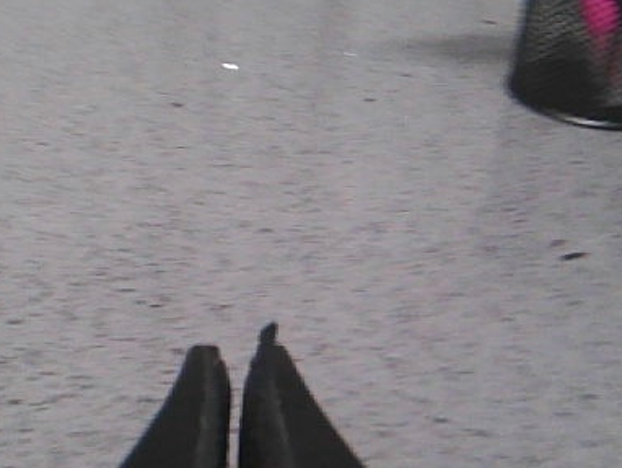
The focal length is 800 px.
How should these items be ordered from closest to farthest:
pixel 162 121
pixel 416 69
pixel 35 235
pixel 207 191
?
pixel 35 235
pixel 207 191
pixel 162 121
pixel 416 69

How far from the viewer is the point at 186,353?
9.62 inches

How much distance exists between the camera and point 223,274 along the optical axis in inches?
10.91

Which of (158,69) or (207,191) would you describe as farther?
(158,69)

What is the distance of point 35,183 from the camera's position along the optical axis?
31.8cm

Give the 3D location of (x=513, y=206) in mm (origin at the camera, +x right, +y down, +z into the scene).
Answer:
(80, -11, 328)

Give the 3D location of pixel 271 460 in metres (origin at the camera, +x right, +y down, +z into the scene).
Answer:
(-0.004, 0.023, 0.084)

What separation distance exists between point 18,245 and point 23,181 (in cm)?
4.6

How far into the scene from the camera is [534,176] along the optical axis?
1.142 ft

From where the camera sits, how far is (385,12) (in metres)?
0.514

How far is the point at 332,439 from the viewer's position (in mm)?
90

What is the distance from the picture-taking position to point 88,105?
38.0 centimetres

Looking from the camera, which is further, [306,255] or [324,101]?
[324,101]

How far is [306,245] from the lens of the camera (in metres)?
0.295

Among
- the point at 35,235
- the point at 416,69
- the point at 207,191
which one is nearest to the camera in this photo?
the point at 35,235

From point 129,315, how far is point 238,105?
163mm

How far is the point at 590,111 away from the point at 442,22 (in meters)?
0.148

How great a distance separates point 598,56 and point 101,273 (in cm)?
24.8

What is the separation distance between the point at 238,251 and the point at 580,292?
117 mm

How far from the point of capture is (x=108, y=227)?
0.296 metres

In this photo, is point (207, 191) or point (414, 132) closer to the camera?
point (207, 191)

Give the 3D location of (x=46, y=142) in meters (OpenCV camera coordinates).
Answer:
(-0.117, -0.040, 0.347)
